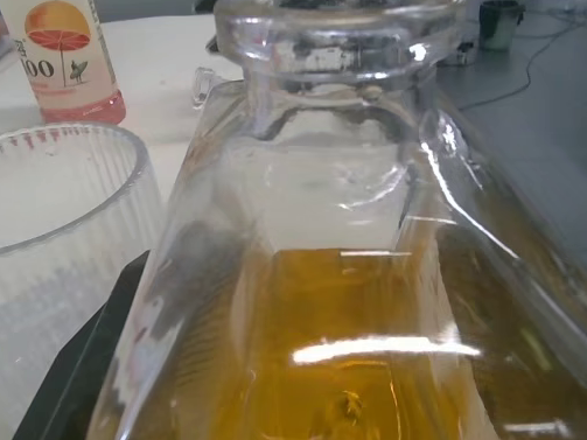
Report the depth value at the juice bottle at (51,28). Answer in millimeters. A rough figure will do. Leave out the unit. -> 297
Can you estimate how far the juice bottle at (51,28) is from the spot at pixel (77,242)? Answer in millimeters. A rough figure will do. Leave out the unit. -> 258
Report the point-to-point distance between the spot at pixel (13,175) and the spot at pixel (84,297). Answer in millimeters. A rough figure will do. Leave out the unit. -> 56
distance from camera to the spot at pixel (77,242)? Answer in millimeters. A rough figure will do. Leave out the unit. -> 106
